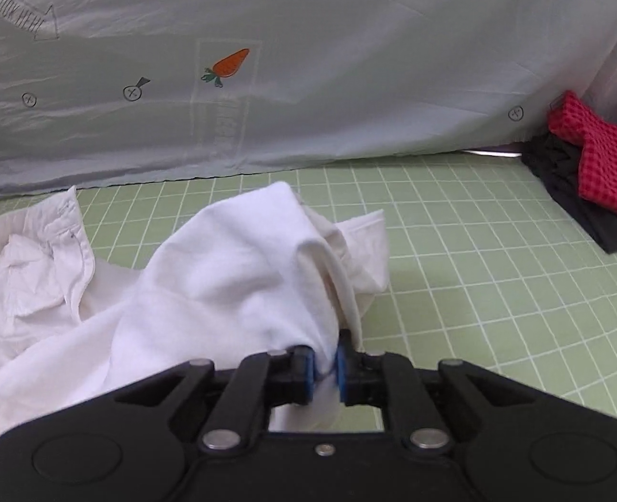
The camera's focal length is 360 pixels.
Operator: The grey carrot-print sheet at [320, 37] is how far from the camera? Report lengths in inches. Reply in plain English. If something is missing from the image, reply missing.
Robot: 14.8 in.
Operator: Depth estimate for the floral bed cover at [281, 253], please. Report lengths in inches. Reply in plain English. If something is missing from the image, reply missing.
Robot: missing
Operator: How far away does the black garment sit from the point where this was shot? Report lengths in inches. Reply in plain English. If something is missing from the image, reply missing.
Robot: 14.3 in or so.
